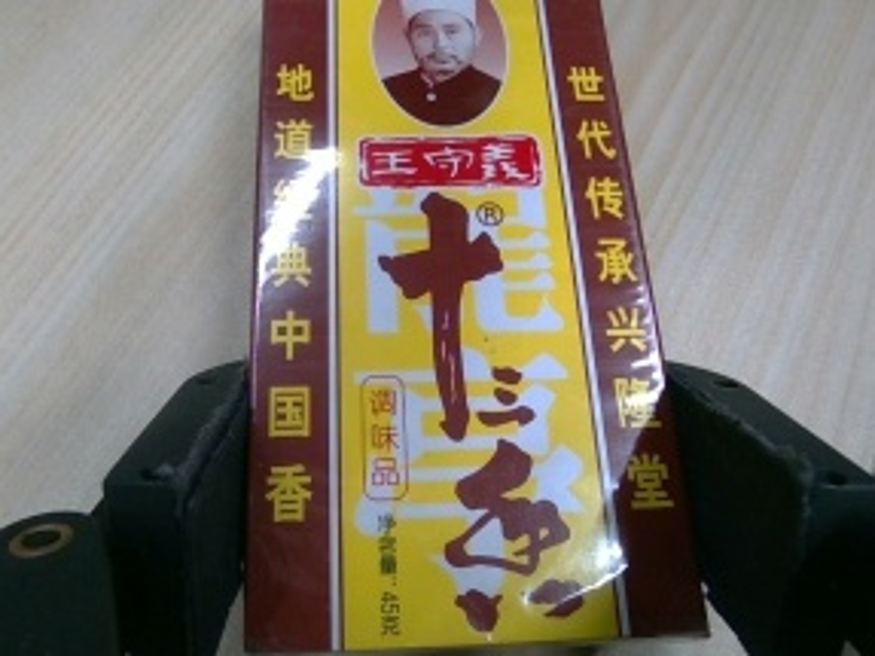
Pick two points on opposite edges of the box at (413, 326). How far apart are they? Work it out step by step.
True size ≈ 5.1 cm
Opposite edges: (254, 326), (653, 326)
Apparent size = 653 - 254 = 399 px
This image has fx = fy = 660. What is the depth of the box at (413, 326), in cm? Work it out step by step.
Depth = focal length · true size / apparent size = 660 · 5.1 / 399 = 8.4 cm
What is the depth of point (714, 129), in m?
0.14
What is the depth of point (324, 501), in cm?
7.8
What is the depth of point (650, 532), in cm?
7.8
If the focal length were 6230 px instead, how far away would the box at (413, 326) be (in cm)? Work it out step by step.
Depth = focal length · true size / apparent size = 6230 · 5.1 / 399 = 79.6 cm
